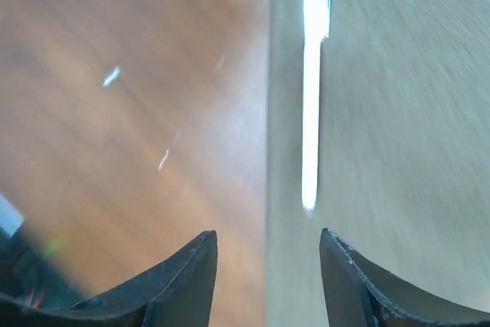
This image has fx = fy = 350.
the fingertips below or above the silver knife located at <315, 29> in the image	below
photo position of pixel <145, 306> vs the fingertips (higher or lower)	lower
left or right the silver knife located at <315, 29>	right
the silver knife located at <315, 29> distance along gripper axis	7.0 inches
